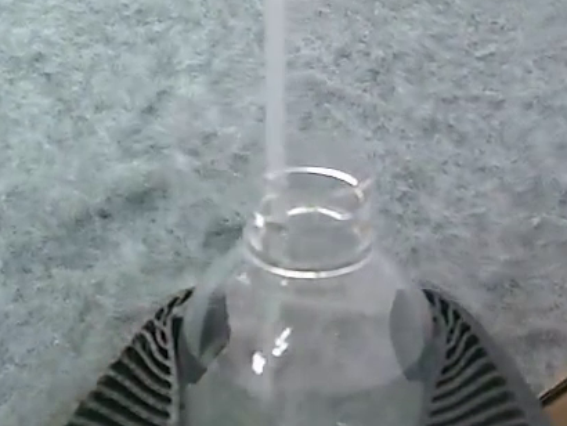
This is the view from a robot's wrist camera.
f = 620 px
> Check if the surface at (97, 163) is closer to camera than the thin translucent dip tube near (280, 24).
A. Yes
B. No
A.
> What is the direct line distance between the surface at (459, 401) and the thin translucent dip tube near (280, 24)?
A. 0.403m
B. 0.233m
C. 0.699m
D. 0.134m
B.
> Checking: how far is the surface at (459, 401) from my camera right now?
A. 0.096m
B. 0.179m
A.
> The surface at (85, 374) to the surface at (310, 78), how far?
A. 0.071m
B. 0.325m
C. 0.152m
C.
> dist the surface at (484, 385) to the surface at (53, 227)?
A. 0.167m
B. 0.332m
A.
